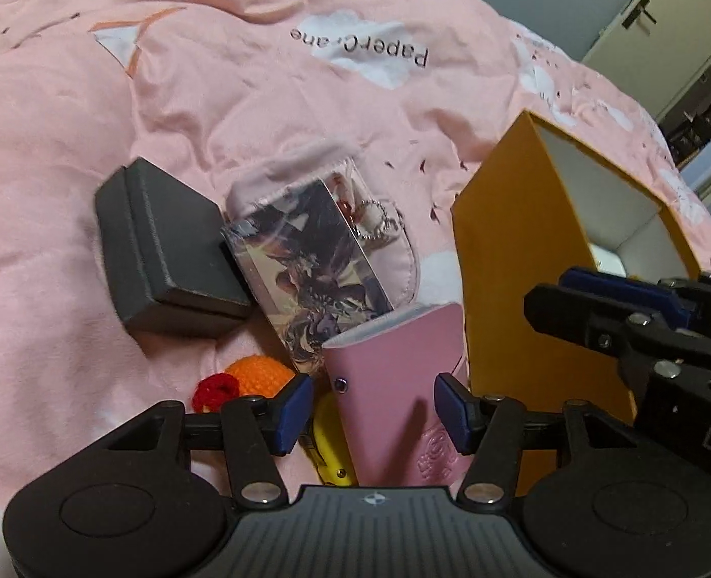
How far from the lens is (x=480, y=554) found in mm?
44

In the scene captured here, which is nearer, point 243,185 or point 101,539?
point 101,539

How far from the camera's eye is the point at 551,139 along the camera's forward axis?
0.836 ft

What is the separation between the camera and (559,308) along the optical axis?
0.374 ft

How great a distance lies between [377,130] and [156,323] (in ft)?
0.909

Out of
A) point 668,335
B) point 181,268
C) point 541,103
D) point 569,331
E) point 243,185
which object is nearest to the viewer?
point 668,335

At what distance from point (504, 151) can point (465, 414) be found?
21.9 centimetres

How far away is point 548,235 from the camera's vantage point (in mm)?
191

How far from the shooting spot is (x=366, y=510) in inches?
2.23

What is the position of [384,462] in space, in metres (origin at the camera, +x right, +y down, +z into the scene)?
(0.013, 0.079, 0.160)

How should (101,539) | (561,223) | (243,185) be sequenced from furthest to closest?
1. (243,185)
2. (561,223)
3. (101,539)

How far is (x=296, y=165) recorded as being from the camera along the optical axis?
8.34 inches

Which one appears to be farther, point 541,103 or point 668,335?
point 541,103

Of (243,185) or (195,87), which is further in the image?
(195,87)

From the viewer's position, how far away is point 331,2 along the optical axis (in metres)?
0.381

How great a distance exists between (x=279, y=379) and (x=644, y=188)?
36.0 cm

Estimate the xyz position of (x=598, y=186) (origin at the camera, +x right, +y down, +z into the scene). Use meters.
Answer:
(0.221, -0.094, 0.287)

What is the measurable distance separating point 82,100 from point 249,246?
0.148 m

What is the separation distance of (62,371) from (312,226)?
132 millimetres

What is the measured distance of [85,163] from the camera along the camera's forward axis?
15.4 centimetres

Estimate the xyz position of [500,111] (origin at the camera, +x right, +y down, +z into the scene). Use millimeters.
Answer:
(169, -211, 389)

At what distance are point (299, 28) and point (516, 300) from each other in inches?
15.82

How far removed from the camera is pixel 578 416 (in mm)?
80
